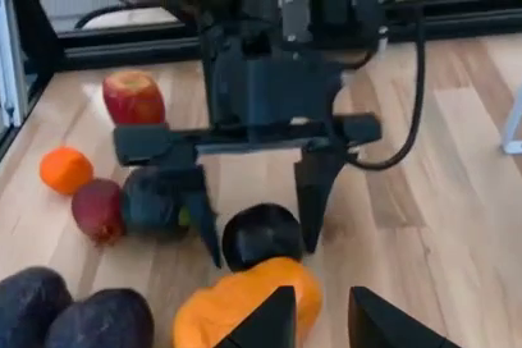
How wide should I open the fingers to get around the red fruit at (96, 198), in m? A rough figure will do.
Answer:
0.04 meters
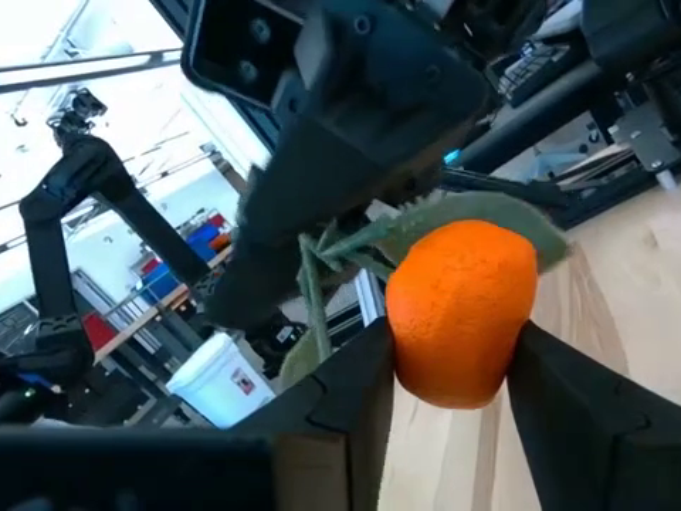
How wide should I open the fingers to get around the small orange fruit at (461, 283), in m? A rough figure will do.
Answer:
0.03 meters
